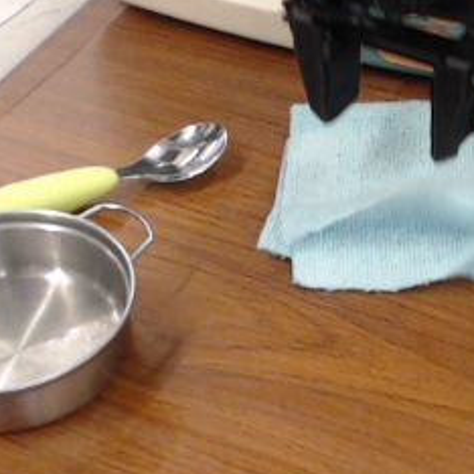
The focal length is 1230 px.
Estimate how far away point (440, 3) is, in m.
0.456
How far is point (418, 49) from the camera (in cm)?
47.4
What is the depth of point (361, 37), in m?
0.485
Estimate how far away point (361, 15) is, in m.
0.487
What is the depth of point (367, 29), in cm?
48.0
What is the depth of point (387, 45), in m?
0.480
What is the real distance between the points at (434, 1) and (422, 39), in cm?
1.9
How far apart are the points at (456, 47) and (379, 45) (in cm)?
3.3
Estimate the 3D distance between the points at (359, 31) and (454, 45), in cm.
4.0
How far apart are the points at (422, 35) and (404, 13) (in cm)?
2.0
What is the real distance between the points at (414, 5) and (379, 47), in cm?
3.3
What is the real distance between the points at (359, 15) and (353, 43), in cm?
1.1
